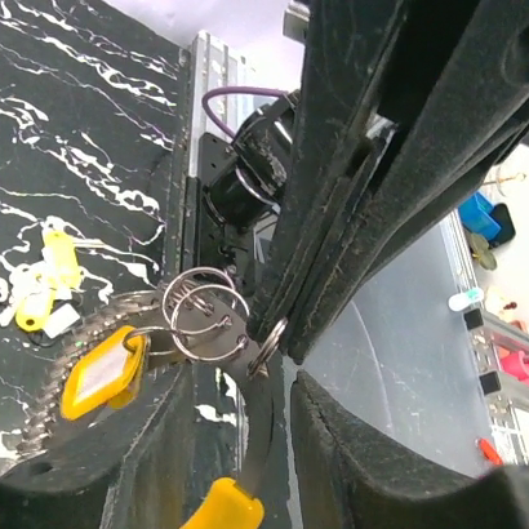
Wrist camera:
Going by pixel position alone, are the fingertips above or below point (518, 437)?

above

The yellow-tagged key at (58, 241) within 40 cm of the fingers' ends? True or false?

true

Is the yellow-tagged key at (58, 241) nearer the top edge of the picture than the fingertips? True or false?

true

